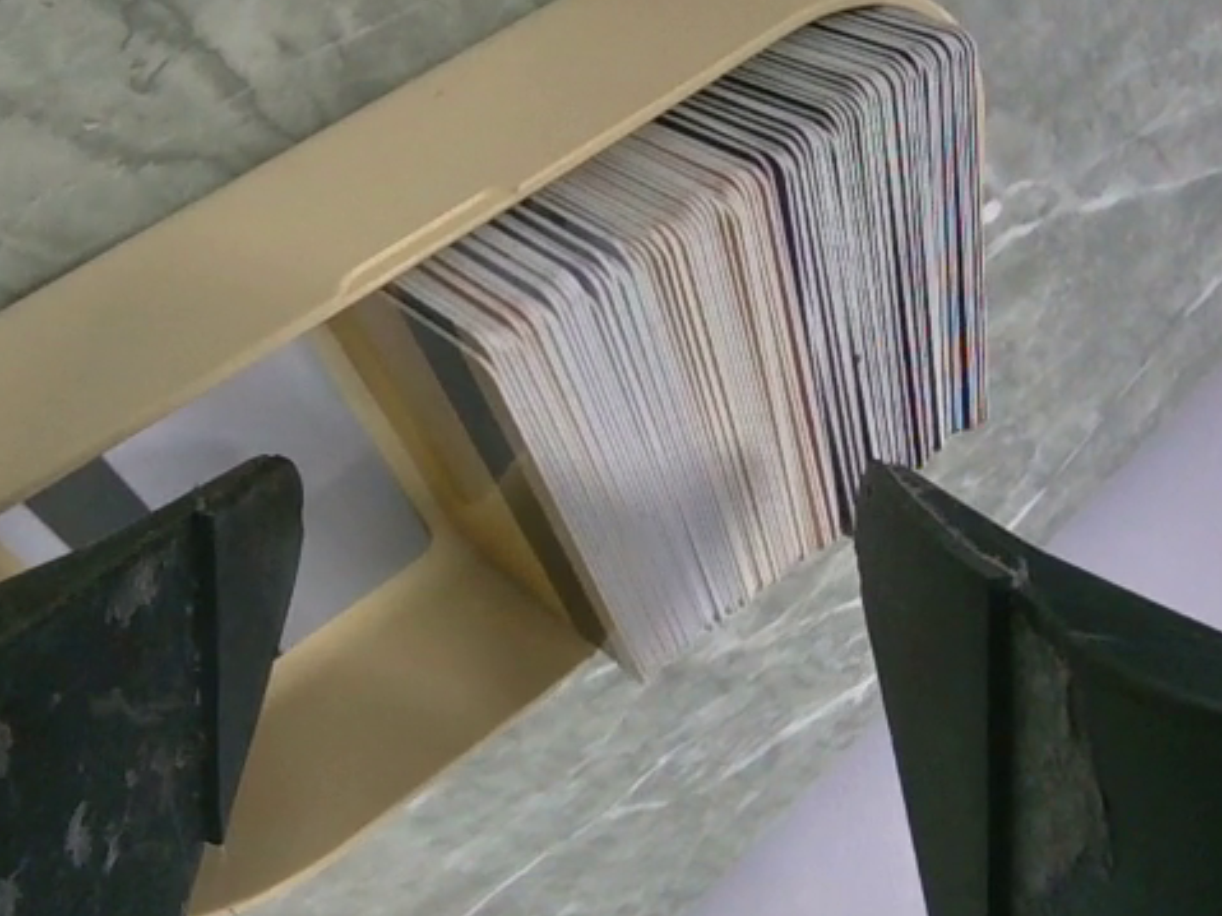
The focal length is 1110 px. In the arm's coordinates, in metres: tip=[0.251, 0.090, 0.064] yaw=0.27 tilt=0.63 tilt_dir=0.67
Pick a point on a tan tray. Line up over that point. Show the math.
Tan tray: at (434, 659)
Spot straight below the gripper: (574, 480)
Gap right in the image ≈ -0.012 m
Gap up in the image ≈ -0.063 m
Image right, in the arm's axes = (cos(yaw), sin(yaw)) = (cos(0.27), sin(0.27)) = (0.964, 0.267)
Image up, in the arm's axes = (-sin(yaw), cos(yaw)) = (-0.267, 0.964)
Move = gap right * image right + gap up * image up = -0.012 * (0.964, 0.267) + (-0.063) * (-0.267, 0.964) = (0.005, -0.064) m
Goal = tip + move = (0.251, 0.090) + (0.005, -0.064) = (0.256, 0.026) m
Length of the move = sqrt(0.005^2 + (-0.064)^2) = 0.064 m
Lined up already (within 0.02 m)? 0.064 >= 0.02, so no
